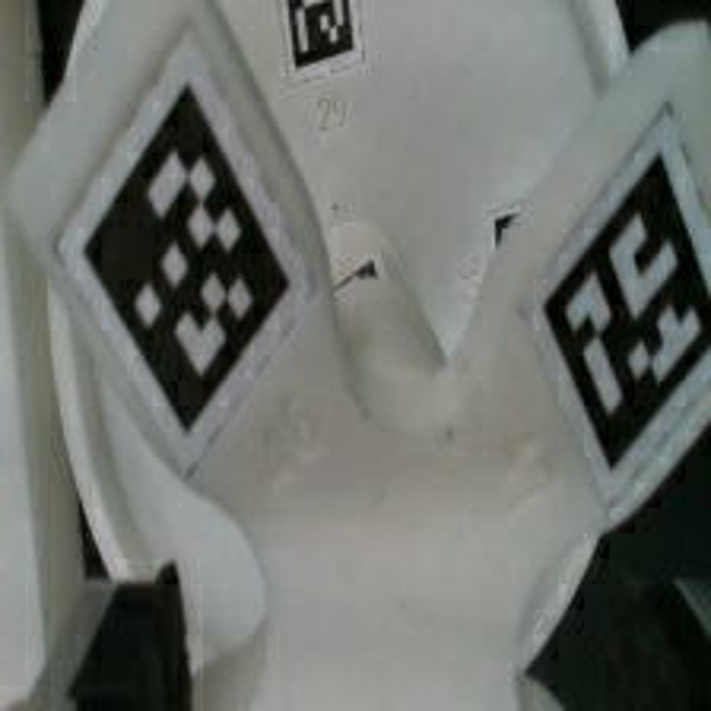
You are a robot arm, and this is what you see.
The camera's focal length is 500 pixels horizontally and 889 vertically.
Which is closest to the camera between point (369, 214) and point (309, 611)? Point (309, 611), I think.
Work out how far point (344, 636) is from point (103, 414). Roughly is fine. Close to 0.15 m.
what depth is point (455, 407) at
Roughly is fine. The camera is 0.07 m from point (455, 407).
